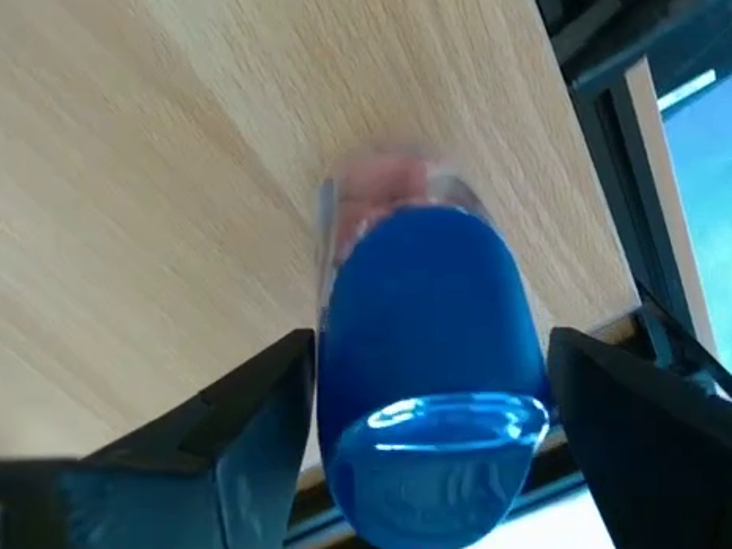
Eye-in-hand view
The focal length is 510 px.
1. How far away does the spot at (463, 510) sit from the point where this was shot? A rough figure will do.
Approximately 9 centimeters.
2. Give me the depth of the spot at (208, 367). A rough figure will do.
Somewhere near 19 centimeters.
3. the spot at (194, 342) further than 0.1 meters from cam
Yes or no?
Yes.
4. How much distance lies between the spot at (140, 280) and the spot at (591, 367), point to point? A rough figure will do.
Best guess: 14 centimeters.
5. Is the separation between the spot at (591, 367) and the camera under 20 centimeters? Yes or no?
Yes.
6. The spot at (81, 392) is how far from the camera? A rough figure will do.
Close to 19 centimeters.
